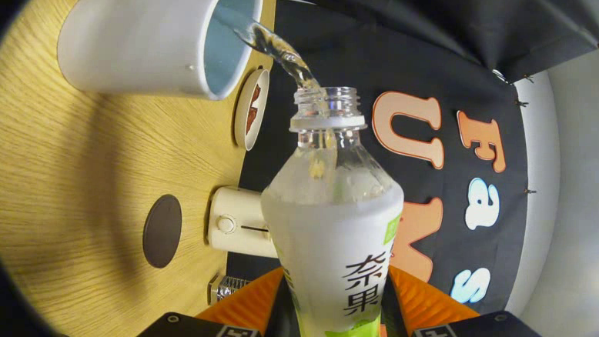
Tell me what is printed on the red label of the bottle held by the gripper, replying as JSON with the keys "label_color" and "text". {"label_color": "white and green, not red", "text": "奈果"}
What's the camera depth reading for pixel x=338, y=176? about 86 millimetres
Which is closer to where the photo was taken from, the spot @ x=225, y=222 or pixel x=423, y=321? pixel x=423, y=321
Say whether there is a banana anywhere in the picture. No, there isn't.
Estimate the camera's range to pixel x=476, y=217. about 762 millimetres
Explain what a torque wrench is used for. A torque wrench is used to tighten a bolt or nut to a specific torque.
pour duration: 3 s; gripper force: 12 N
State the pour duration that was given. The pour duration is 3 s.
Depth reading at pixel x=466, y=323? about 58 millimetres
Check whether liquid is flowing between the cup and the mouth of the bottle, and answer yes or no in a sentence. Yes, a stream of liquid runs between the cup and the bottle's mouth.
